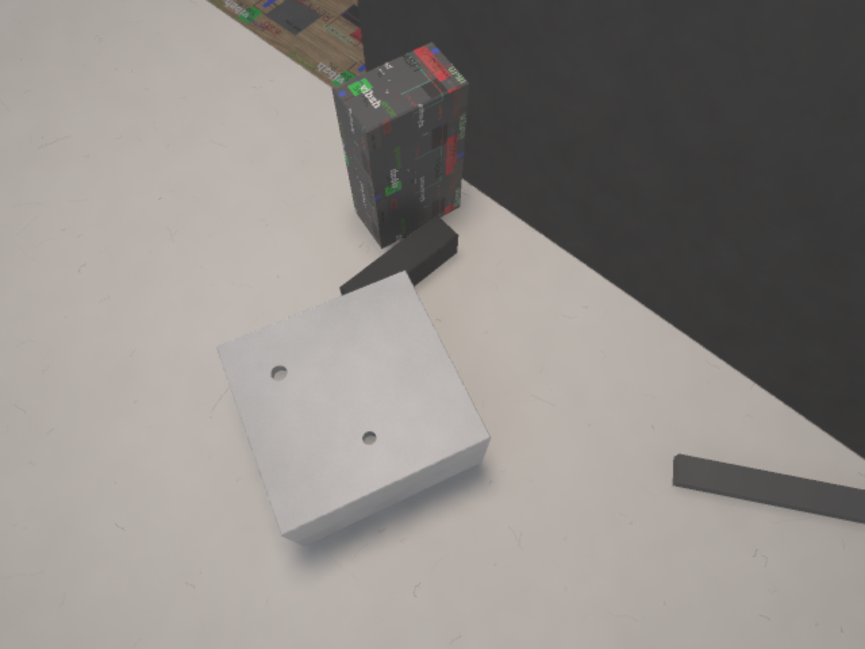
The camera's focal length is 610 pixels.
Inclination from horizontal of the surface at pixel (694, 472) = 0°
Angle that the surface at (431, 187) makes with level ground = 90°
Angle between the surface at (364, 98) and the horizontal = 0°
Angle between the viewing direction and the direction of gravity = 25°
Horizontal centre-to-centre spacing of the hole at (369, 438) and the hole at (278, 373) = 5 centimeters
